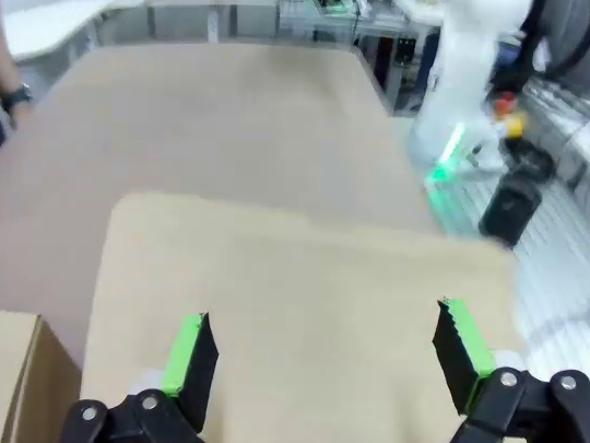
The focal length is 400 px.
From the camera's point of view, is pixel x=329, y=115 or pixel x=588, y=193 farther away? pixel x=588, y=193
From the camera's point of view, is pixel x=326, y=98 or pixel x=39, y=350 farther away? pixel x=326, y=98
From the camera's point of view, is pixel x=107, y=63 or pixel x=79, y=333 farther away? pixel x=107, y=63
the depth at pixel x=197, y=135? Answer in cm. 53.7 cm
